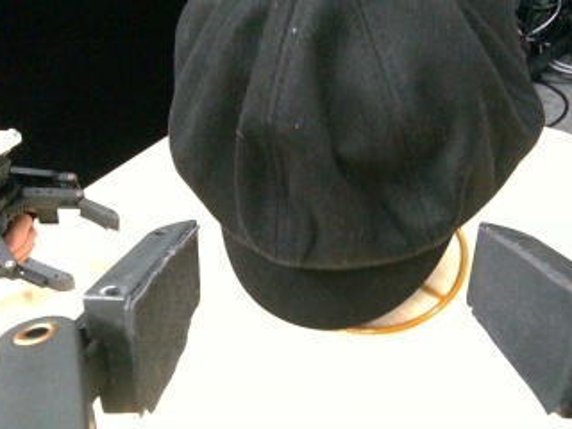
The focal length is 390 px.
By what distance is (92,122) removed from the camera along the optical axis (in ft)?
3.704

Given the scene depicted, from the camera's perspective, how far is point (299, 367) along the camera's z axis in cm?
30.5

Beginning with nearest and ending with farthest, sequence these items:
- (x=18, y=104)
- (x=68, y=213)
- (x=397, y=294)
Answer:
1. (x=397, y=294)
2. (x=68, y=213)
3. (x=18, y=104)

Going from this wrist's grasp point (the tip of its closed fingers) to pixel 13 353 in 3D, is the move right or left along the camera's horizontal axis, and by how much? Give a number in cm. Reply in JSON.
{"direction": "left", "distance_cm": 5.2}

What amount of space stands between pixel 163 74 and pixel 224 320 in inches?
40.84

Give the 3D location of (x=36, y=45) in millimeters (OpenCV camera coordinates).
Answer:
(-618, -419, 972)

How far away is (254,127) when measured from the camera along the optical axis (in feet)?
0.582

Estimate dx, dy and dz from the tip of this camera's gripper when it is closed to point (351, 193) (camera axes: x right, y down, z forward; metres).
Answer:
(0.019, -0.016, 0.071)

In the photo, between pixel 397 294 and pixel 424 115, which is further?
pixel 397 294

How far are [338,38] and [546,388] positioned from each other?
146 mm

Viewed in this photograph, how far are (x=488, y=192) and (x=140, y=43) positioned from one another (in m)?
1.161

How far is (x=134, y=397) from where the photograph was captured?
6.9cm

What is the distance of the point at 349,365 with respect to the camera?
11.58 inches

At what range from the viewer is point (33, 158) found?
1.076 metres

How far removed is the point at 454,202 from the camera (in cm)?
17.9

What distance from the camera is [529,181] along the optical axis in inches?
14.12

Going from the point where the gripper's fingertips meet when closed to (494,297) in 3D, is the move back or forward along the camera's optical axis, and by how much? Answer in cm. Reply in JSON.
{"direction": "back", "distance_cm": 2.4}

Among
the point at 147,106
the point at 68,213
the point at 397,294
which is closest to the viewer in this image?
the point at 397,294

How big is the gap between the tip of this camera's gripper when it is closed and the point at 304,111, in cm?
7.6

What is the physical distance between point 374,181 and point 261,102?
6.3 cm

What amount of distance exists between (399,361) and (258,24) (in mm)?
244

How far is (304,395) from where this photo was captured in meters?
0.288

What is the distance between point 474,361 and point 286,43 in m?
0.244

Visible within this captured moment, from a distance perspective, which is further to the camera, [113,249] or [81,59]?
[81,59]

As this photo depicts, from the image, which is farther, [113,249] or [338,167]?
[113,249]

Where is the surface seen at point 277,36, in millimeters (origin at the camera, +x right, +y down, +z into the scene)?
(-3, -78, 171)

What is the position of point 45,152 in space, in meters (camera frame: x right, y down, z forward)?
(-0.665, -0.171, 1.088)
